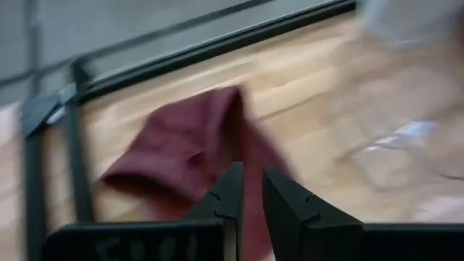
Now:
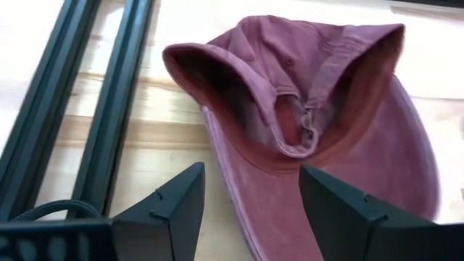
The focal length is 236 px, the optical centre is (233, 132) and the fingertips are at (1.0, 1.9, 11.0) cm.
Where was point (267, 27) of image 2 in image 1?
[167, 114]
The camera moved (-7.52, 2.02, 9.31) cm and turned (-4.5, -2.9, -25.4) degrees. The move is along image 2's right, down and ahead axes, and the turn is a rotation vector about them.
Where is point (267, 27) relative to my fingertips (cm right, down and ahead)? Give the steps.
Match in image 1: (167, 114)
Lens distortion: small
Without the rotation = (167, 114) rotated by (4.5, 2.9, 25.4) degrees = (197, 72)
Parallax in x = 197 - 267 = -70 px
Pixels from centre = 197 - 233 = -36 px
Depth = (focal length × move right - pixels from centre × move ahead) / parallax = (236 × (-7.52) - (-36) × 9.31) / (-70) = (-1774.72 - (-335.16)) / (-70) = -1439.56 / (-70) = 20.6 cm
Right of the camera = (x - centre x) × depth / focal length = (267 - 233) × 20.6 / 236 = 3.0 cm
Down from the camera = (y - centre y) × depth / focal length = (27 - 132) × 20.6 / 236 = -9.2 cm
From the fingertips = (right, down, depth) - fingertips = (3.0, -9.2, 20.6) - (1.0, 1.9, 11.0) = (2.0, -11.1, 9.6) cm
Would the fingertips close on that exact spot? no
